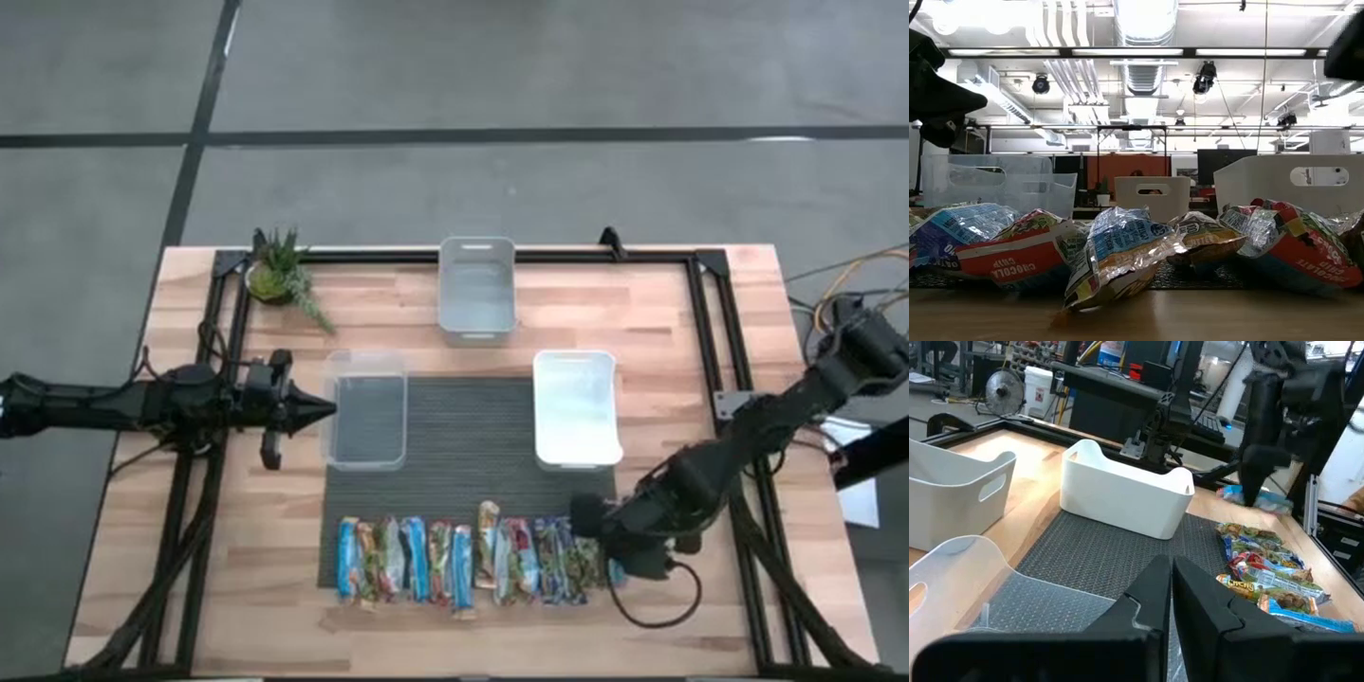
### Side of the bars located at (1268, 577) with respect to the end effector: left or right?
right

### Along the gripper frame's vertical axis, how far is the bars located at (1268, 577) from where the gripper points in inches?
down: 6.0

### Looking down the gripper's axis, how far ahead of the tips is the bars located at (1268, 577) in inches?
9.6

